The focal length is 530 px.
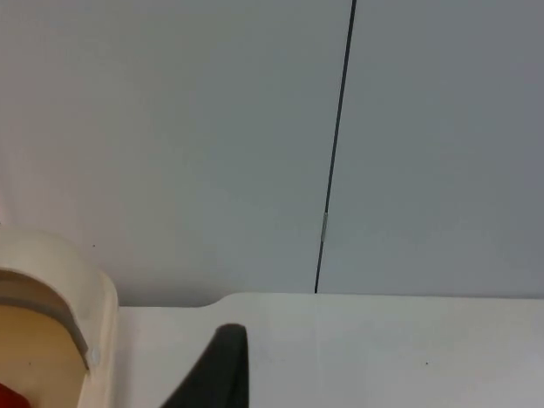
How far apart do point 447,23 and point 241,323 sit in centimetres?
43.7

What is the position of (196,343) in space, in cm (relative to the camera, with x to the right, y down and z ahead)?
(-9.7, 17.8, 67.7)

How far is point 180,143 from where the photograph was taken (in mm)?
590

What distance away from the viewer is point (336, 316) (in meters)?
0.722

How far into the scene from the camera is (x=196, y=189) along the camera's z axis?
632mm

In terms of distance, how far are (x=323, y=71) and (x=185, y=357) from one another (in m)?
0.381

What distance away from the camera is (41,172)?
0.611 m

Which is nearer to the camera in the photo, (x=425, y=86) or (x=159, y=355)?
(x=425, y=86)

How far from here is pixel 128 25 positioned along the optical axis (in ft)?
1.664

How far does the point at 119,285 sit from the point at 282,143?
319 millimetres

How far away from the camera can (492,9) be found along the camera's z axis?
0.504 m

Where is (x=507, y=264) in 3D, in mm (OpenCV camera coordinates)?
(319, 82, 724)

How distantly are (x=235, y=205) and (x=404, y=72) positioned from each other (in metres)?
0.247

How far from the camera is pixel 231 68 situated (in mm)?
536

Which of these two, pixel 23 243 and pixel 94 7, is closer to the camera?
pixel 23 243

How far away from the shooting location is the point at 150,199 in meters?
0.640

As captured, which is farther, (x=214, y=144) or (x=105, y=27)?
(x=214, y=144)
